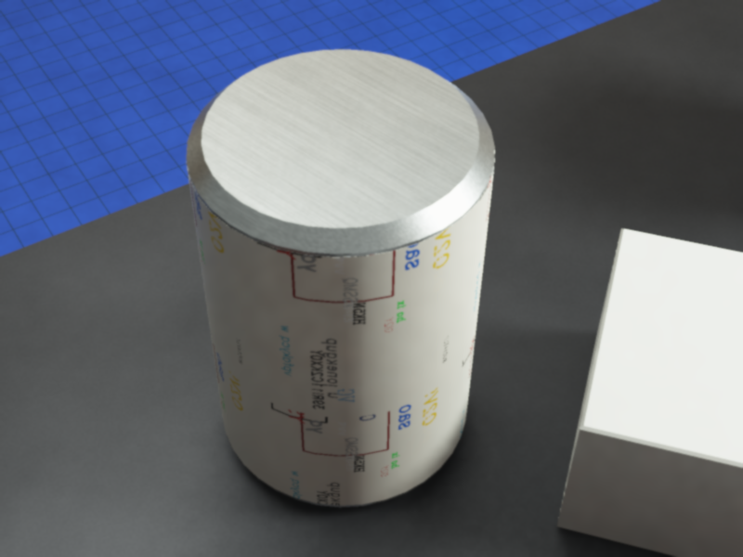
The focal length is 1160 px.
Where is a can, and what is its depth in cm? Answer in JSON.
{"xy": [342, 268], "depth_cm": 25.7}
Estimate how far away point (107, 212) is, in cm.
143.7
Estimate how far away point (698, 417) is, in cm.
29.6
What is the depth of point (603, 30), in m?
0.495
